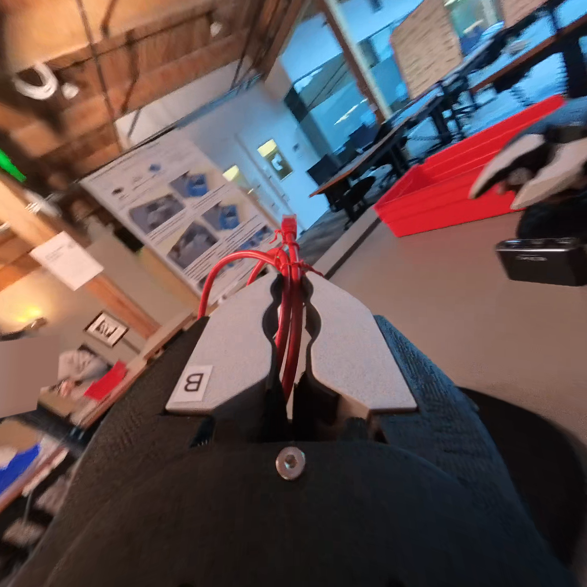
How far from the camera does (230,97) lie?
15.586 ft

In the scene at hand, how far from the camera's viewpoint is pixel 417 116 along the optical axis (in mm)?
2904

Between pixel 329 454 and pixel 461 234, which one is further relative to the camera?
pixel 461 234

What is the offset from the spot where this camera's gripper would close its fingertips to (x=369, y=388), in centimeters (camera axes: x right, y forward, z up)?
(2.2, -7.6, -3.6)

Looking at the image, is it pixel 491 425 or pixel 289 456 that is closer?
pixel 289 456

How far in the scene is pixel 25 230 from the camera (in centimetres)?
209.7

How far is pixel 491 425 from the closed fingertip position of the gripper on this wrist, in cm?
21.0

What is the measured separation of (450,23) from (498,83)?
558 millimetres

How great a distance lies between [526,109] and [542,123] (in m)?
0.278

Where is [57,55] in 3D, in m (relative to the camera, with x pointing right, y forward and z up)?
(-2.152, 2.241, 2.168)

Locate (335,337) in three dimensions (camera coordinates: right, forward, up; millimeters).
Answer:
(14, 85, -15)

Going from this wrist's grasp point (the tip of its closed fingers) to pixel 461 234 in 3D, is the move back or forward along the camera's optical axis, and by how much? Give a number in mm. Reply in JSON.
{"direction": "forward", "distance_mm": 325}

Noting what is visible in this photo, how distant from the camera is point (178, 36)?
3.448 metres

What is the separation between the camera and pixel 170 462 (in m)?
0.050

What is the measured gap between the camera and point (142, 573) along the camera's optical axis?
3.7cm

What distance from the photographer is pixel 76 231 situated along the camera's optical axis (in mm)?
4867

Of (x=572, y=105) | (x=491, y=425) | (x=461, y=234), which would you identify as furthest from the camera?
(x=461, y=234)

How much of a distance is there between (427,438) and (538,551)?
0.021m

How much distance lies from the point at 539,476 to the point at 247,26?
20.852ft

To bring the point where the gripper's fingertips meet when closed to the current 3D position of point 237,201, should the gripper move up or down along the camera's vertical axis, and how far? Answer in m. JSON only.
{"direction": "up", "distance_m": 0.245}

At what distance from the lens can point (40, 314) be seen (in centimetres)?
495.6

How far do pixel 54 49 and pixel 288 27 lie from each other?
11.993 ft

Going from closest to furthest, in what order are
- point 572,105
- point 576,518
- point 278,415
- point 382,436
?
point 382,436, point 278,415, point 576,518, point 572,105

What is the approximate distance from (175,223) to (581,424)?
728 mm

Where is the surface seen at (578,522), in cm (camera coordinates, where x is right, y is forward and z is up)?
(16.9, 14.6, -13.6)

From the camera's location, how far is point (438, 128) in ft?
11.873

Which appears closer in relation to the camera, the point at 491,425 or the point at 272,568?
the point at 272,568
